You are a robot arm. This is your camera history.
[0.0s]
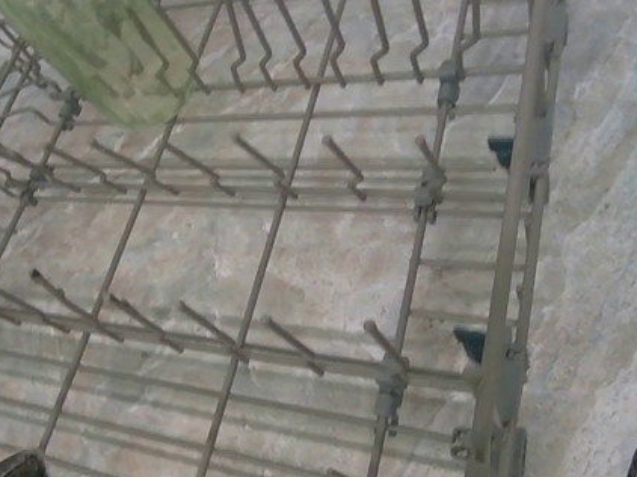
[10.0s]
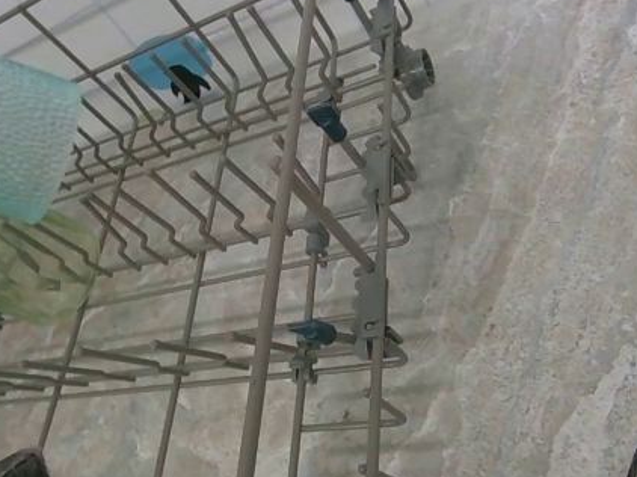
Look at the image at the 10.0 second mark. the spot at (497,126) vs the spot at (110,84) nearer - The spot at (497,126)
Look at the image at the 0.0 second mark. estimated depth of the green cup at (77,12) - 33.1 centimetres
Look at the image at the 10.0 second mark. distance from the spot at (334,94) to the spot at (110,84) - 30.5 centimetres
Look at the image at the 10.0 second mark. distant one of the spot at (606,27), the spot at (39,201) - The spot at (606,27)
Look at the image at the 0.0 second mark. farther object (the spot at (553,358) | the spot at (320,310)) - The spot at (320,310)
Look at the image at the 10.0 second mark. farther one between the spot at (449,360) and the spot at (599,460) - The spot at (449,360)
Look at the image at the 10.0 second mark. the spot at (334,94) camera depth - 40.3 centimetres
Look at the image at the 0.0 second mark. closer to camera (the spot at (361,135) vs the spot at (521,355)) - The spot at (521,355)
